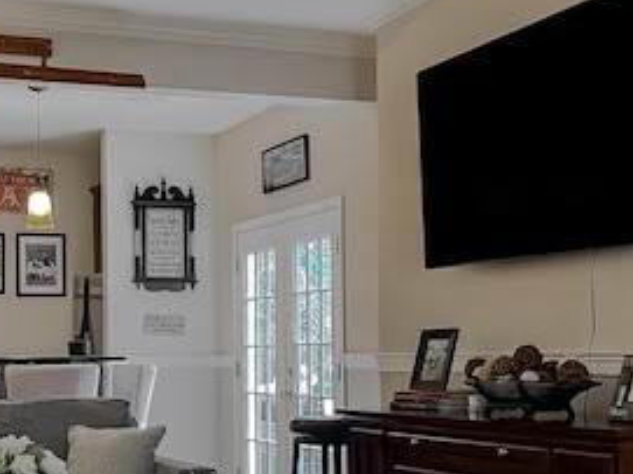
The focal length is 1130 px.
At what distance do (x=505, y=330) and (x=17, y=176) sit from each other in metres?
5.21

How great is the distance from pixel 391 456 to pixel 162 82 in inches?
89.4

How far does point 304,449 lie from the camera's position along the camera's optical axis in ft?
23.6

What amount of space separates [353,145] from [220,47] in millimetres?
1208

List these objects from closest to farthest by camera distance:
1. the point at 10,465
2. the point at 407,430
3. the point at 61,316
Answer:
the point at 10,465, the point at 407,430, the point at 61,316

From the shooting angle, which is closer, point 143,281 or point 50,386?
point 50,386

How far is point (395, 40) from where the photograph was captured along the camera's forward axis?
563 centimetres

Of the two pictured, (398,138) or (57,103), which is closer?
(398,138)

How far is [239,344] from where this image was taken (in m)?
8.02

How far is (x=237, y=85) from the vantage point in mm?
5802

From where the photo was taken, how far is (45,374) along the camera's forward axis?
5.89m

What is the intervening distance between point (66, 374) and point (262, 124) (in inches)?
100

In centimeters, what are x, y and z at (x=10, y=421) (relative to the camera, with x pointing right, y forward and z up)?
(-131, 472, -79)

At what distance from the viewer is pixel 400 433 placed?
4.37 meters

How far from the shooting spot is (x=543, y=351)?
14.9 feet

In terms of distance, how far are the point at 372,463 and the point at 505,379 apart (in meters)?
0.75

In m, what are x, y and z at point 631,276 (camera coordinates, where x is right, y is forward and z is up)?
(1.10, 4.19, -0.15)

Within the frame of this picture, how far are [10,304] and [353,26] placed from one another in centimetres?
410

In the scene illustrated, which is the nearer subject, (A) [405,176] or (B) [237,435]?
(A) [405,176]

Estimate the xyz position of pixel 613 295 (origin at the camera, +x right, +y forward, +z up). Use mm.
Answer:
(1052, 4262, -218)

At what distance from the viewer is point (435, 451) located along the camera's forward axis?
164 inches

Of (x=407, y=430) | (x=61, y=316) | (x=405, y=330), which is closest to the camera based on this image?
(x=407, y=430)

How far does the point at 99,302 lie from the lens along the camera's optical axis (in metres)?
8.70
